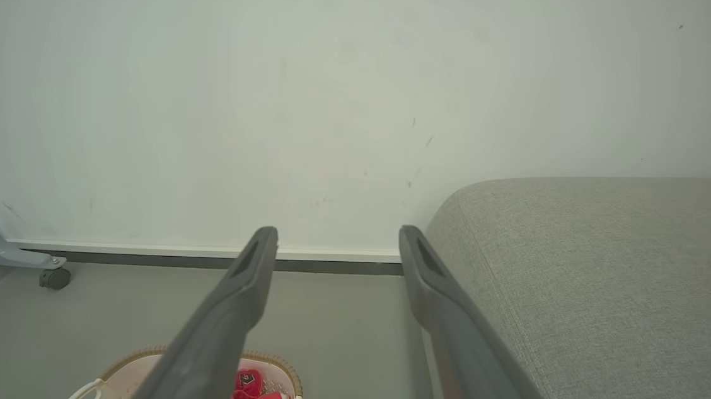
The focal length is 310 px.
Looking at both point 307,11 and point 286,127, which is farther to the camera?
point 286,127

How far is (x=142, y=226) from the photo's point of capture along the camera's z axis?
0.737 meters

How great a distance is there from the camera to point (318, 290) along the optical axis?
0.711 m

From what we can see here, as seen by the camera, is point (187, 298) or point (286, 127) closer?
point (286, 127)

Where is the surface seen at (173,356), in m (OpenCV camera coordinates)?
(-0.038, 0.033, 0.060)

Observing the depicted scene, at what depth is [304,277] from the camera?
2.452 ft

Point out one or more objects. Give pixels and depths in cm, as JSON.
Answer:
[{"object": "basket", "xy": [99, 388], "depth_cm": 37.9}, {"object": "seat", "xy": [607, 272], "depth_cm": 27.2}]

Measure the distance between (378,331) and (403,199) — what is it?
0.911 feet

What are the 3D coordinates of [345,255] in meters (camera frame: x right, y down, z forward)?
(-0.022, 0.130, 0.711)

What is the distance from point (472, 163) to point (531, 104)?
0.437 feet

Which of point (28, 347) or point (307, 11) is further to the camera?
point (28, 347)

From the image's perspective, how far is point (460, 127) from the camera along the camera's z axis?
0.565 metres

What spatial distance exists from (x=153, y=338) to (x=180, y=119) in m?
0.456

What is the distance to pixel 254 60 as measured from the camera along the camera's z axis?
540mm

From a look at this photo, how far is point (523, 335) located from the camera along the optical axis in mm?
253

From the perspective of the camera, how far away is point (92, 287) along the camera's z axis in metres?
0.731

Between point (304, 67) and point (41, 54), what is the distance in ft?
1.670

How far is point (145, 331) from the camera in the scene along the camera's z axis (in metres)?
0.621
